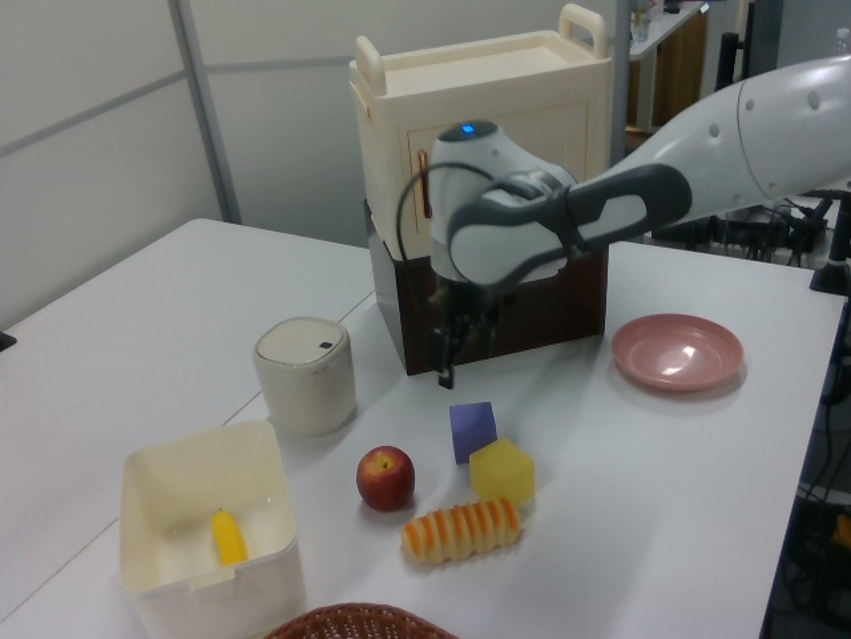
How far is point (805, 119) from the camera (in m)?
0.648
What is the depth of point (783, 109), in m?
0.657
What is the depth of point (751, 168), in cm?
68.5
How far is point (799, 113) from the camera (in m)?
0.650
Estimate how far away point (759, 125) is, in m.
0.669
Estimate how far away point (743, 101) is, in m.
0.684
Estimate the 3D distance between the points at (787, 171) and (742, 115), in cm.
6.0
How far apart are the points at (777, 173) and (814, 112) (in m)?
0.057
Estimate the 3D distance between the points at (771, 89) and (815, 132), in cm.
5.3
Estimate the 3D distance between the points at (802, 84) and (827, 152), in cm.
5.8
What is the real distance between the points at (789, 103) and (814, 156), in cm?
4.8
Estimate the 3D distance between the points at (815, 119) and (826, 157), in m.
0.033
